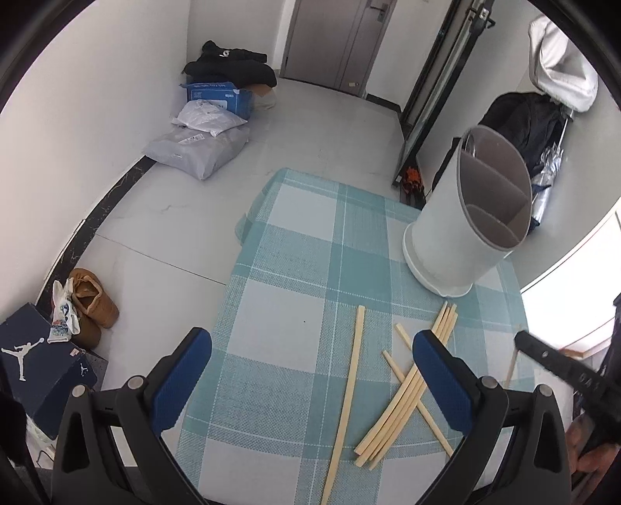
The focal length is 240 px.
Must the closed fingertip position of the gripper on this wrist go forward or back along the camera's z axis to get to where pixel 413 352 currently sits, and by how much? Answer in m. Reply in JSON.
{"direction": "back", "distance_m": 0.028}

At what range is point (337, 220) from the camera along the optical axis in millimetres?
281

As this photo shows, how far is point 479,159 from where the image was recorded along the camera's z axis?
0.620ft

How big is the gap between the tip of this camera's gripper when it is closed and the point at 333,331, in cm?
8.1

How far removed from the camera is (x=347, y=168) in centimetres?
107.6

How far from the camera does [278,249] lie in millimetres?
237

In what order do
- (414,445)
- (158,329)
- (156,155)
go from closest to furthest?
(414,445) < (158,329) < (156,155)

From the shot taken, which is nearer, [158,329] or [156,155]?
[158,329]

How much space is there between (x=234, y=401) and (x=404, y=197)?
1080 millimetres

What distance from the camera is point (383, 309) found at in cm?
22.9

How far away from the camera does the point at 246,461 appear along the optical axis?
129 mm

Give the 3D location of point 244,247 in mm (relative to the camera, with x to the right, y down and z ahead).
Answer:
(-64, -18, 230)

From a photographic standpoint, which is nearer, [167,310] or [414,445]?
[414,445]

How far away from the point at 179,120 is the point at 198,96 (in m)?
0.162

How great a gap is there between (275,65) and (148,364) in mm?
2524

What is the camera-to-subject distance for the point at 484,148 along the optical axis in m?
0.184

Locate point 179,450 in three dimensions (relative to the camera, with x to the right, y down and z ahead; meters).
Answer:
(-0.098, 0.139, 0.120)

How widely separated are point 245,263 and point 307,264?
61 mm

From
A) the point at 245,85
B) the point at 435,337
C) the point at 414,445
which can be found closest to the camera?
the point at 435,337

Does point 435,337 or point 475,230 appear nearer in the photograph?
point 435,337

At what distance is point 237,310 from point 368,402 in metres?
0.136

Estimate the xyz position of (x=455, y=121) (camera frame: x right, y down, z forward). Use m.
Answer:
(0.635, -0.630, 0.762)

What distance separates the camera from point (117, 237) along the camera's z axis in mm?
632

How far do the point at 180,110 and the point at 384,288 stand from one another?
1205 millimetres

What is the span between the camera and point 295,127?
47.76 inches

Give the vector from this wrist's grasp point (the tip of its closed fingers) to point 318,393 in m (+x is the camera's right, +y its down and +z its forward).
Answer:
(0.007, 0.067, 0.042)

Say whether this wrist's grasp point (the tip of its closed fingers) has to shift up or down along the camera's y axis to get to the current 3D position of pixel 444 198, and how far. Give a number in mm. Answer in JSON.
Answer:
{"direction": "up", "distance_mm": 98}
